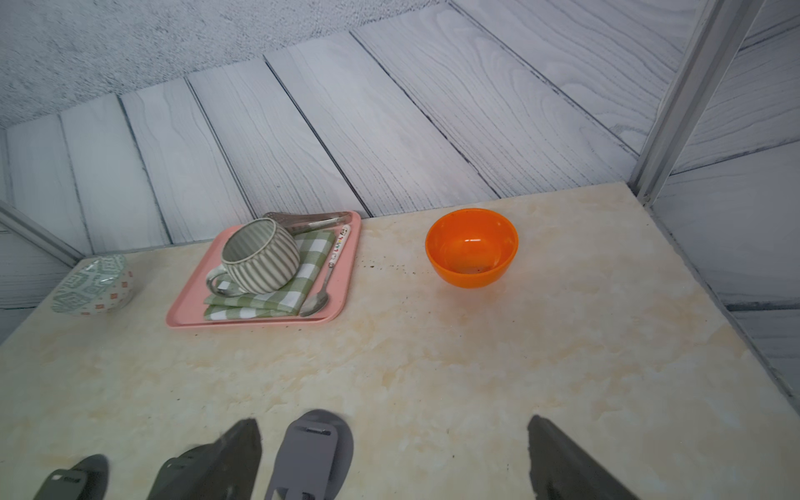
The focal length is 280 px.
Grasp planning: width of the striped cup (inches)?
5.0
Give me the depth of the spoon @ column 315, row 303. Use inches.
15.4
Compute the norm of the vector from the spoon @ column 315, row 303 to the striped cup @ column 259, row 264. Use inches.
3.4
